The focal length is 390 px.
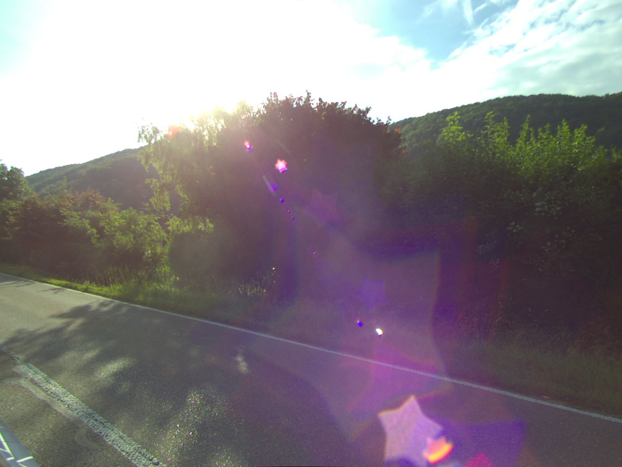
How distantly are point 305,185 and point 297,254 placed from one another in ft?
6.86

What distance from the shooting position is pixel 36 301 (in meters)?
9.35

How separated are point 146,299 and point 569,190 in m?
9.12

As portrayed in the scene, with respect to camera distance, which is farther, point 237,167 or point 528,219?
point 237,167

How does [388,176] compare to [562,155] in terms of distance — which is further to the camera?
[388,176]

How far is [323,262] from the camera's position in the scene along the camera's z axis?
453 inches

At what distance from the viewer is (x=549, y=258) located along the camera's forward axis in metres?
7.68

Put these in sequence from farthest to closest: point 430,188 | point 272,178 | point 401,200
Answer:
point 272,178 → point 401,200 → point 430,188

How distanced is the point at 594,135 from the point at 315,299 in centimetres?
775

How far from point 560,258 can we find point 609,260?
943 millimetres

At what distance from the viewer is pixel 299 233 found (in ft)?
36.4

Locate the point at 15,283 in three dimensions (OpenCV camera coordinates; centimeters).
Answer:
(-1065, 175, 1371)

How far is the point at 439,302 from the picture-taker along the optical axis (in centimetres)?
946

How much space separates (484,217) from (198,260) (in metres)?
10.4

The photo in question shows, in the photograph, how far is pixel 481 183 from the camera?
814 centimetres

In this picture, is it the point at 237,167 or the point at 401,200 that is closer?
the point at 401,200

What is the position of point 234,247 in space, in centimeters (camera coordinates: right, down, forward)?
(-217, 39, 1096)

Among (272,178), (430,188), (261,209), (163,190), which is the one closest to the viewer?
(430,188)

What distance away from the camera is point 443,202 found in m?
8.57

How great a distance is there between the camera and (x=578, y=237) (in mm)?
7171

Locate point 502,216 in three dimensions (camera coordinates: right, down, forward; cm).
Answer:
(390, -33, 798)

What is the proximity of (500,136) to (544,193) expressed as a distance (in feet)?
7.07

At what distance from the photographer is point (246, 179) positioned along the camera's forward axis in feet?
36.5
